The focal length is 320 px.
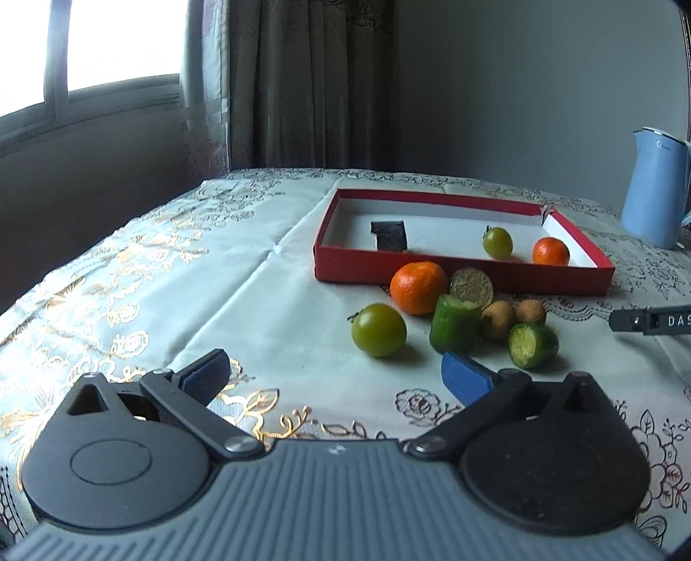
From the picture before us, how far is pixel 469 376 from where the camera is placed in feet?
0.362

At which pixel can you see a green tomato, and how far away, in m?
[497, 242], 0.316 m

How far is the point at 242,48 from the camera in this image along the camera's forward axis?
64.1cm

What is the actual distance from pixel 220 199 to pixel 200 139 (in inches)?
13.99

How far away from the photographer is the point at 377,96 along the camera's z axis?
119.7 centimetres

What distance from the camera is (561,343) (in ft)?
0.678

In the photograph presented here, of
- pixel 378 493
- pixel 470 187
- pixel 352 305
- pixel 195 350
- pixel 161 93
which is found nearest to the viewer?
pixel 378 493

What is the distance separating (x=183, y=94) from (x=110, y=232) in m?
0.421

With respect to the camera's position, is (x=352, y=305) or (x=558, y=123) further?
(x=558, y=123)

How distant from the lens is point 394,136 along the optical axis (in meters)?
1.331

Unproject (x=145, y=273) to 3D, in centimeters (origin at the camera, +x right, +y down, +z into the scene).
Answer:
(-20.4, -0.1, 30.0)

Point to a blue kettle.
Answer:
[654,207]

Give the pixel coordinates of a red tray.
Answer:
(425, 231)

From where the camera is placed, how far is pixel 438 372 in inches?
7.48

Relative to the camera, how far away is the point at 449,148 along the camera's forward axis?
1.224 metres

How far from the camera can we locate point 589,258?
0.966 feet

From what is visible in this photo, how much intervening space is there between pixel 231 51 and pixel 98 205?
0.521 meters

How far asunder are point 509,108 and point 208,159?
1.089m

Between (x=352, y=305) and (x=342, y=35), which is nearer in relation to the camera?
(x=352, y=305)

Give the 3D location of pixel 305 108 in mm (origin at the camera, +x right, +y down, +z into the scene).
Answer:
(-96, -498, 876)
